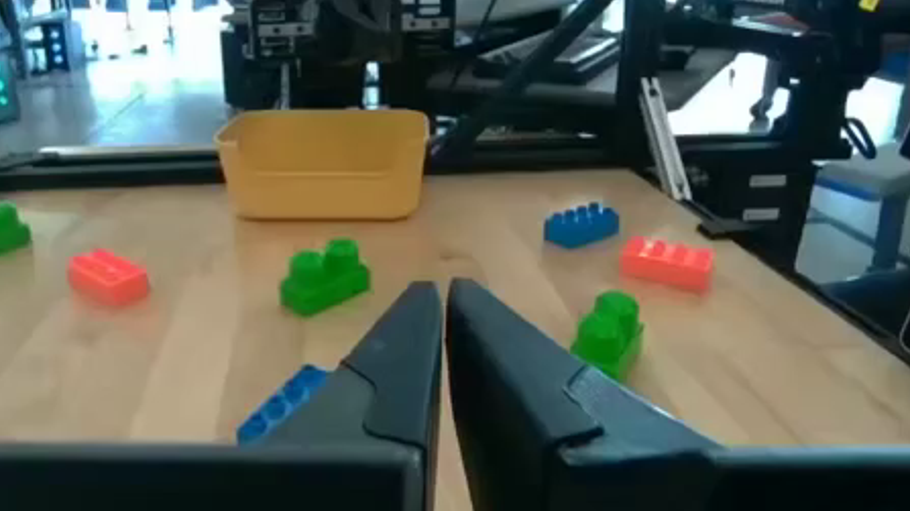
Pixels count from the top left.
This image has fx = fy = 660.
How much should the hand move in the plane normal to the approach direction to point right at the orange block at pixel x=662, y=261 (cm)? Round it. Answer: 21 cm to the right / 16 cm down
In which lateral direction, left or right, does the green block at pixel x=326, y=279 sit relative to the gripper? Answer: left
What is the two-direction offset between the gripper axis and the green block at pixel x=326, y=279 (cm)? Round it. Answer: 5 cm to the left / 16 cm down
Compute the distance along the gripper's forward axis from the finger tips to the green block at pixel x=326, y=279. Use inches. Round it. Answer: approx. 13 in
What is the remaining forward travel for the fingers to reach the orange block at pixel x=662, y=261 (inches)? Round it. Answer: approx. 14 in
